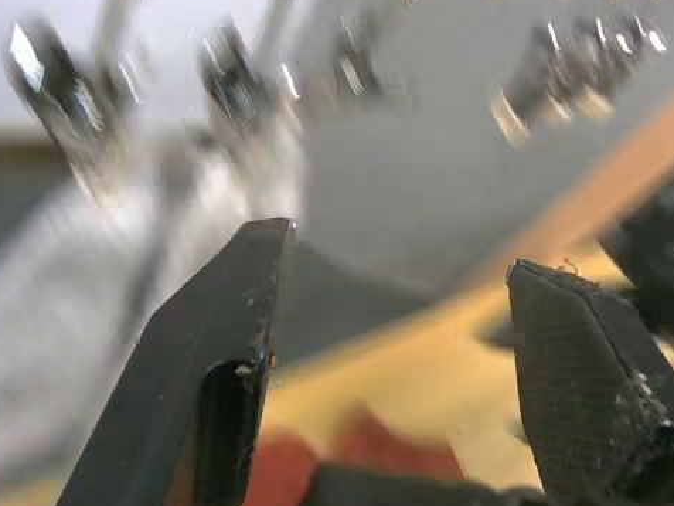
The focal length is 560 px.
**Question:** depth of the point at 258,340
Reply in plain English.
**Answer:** Along the camera's viewing axis, the point at 258,340 is 6.6 cm out.

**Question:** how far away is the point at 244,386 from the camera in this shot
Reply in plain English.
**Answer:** The point at 244,386 sits 6.5 cm from the camera.

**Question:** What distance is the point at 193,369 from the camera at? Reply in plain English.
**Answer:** The depth of the point at 193,369 is 6.3 cm.

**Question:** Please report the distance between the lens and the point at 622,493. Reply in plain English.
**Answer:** From the lens, the point at 622,493 is about 6.5 cm away.

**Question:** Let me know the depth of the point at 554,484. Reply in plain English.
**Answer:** From where the picture was taken, the point at 554,484 is about 7.8 cm away.

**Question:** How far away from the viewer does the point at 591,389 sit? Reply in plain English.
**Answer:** The distance between the lens and the point at 591,389 is 7.2 cm.

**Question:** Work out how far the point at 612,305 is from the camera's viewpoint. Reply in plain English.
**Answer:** From where the picture was taken, the point at 612,305 is about 7.7 cm away.

